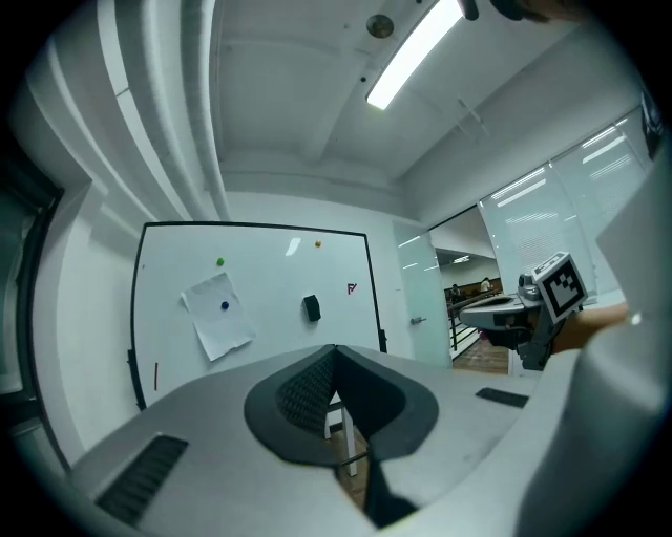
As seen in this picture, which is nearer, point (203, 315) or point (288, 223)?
point (203, 315)

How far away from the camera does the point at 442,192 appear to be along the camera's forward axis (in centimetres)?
213.2

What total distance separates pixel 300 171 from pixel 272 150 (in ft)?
1.73

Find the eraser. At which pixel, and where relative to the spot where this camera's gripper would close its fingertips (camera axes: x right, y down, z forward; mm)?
[311, 308], offset (-114, 124, 574)

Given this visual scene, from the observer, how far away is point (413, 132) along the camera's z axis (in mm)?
1776

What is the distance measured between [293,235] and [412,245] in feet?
6.57

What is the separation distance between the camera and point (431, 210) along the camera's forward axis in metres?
2.39

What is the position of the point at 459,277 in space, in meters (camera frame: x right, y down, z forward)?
(2.281, 0.159, 2.489)

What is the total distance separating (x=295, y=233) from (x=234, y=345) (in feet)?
1.90

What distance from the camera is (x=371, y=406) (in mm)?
68

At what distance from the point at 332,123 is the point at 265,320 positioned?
208.0cm

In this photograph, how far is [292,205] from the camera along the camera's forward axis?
1637 mm

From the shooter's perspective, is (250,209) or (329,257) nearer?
(329,257)

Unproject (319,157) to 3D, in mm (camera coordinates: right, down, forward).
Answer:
(-221, -1573, 1970)

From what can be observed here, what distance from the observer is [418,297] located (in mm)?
2003

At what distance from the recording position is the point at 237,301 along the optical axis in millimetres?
590

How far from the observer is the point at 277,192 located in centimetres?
172.4
